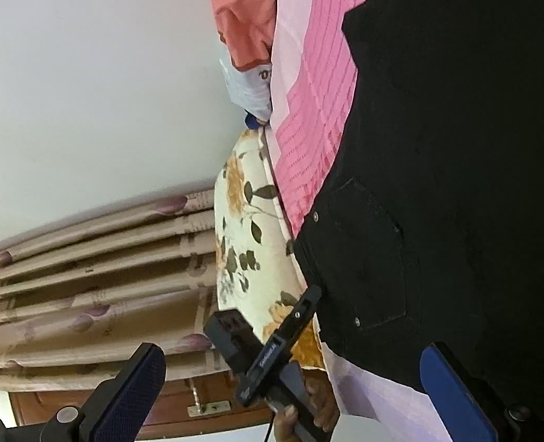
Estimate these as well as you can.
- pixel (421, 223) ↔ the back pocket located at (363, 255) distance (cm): 8.7
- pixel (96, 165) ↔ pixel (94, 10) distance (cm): 59.4
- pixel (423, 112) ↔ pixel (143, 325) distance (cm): 124.0
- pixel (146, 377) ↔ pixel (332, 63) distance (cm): 29.5
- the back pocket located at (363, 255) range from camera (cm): 24.9
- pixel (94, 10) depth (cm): 46.8
